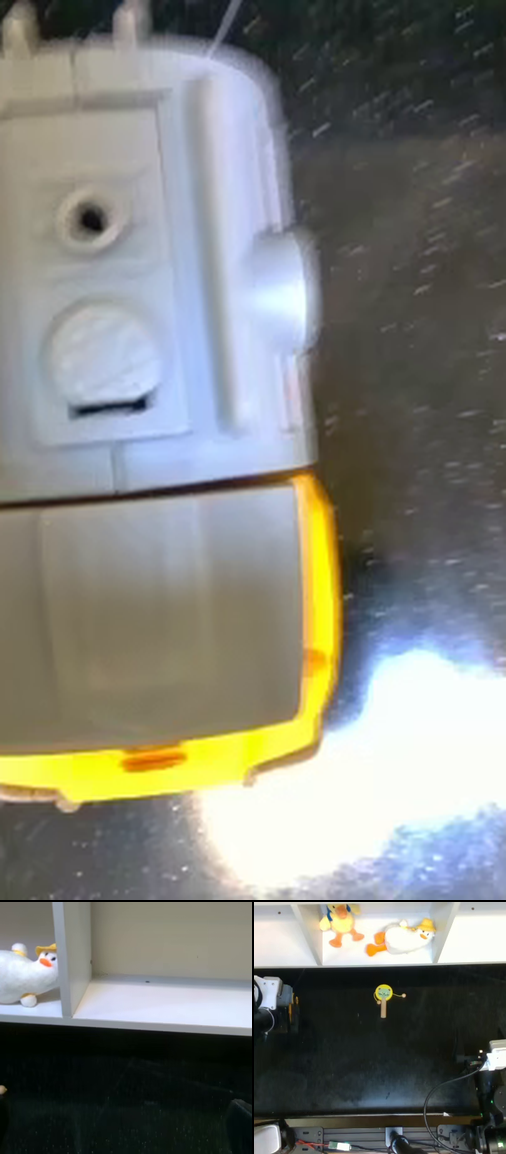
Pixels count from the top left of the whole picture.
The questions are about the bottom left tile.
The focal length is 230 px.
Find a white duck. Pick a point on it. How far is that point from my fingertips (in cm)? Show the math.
Where the fingertips would meet: pixel (117, 1100), depth ~ 9.9 cm
White duck: pixel (20, 975), depth ~ 31.2 cm
Ahead = object depth - fingertip depth = 31.2 - 9.9 = 21.3 cm
Right of the fingertips ~ -13.2 cm
Down from the fingertips ~ -10.5 cm
Distance = sqrt(ahead**2 + right**2 + down**2) = sqrt(21.3**2 + (-13.2)**2 + (-10.5)**2) = 27.2 cm
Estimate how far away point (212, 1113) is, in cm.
29.0
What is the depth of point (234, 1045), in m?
0.424
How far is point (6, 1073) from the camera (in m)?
0.345
